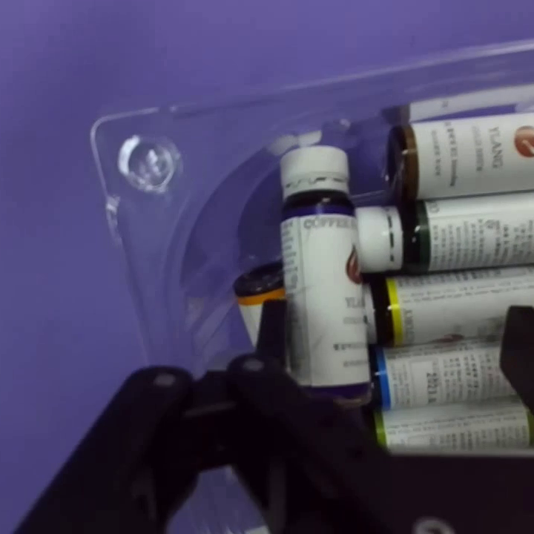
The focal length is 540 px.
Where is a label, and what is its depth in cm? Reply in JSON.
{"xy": [506, 153], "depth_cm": 15.9}
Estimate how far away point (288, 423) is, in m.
0.093
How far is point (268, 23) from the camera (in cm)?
17.3
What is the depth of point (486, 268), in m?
0.179
